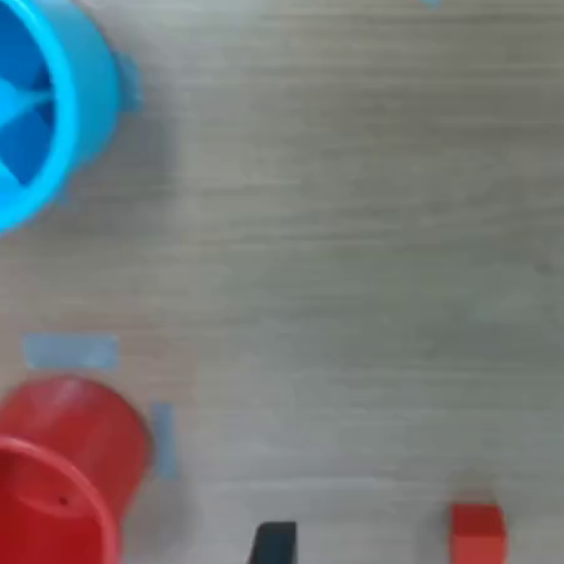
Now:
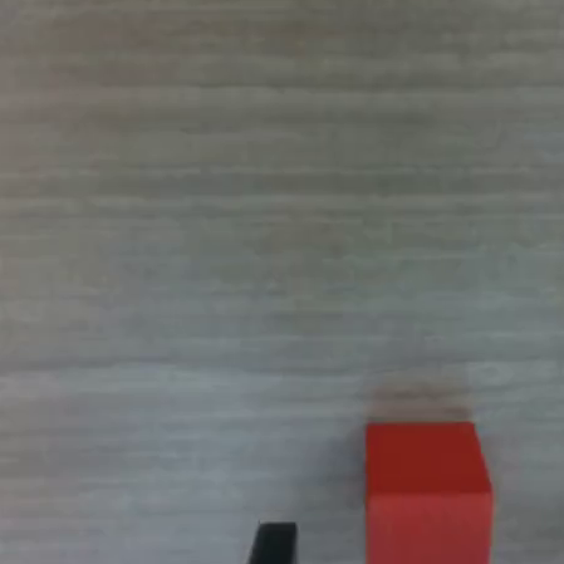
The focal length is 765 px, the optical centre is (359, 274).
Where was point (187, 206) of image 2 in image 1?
[385, 412]
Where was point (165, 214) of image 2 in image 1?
[376, 415]
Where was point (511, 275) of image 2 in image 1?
[518, 443]
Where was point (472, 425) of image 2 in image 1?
[499, 505]
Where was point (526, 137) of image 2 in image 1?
[524, 390]
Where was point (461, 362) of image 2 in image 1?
[497, 478]
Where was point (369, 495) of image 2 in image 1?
[459, 536]
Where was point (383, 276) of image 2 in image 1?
[464, 442]
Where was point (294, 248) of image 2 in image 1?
[427, 429]
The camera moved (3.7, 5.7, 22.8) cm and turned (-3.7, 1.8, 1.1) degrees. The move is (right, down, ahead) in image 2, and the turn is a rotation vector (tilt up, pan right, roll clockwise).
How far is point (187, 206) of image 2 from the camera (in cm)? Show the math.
Match in image 1: (385, 412)
Lens distortion: small
Without the rotation = (385, 412) rotated by (3.7, -1.8, -1.1) degrees = (363, 361)
Disparity in x = 363 - 187 = 176 px
Pixels from centre = 363 - 359 = 4 px
Depth = (focal length * move right - pixels from centre * move ahead) / disparity = (765 * 3.7 - 4 * 22.8) / 176 = (2830.5 - 91.2) / 176 = 2739.3 / 176 = 15.6 cm
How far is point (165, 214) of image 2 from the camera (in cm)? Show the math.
Match in image 1: (376, 415)
Lens distortion: small
Without the rotation = (376, 415) rotated by (3.7, -1.8, -1.1) degrees = (354, 364)
Disparity in x = 354 - 165 = 189 px
Pixels from centre = 354 - 359 = -5 px
Depth = (focal length * move right - pixels from centre * move ahead) / disparity = (765 * 3.7 - (-5) * 22.8) / 189 = (2830.5 - (-114)) / 189 = 2944.5 / 189 = 15.6 cm
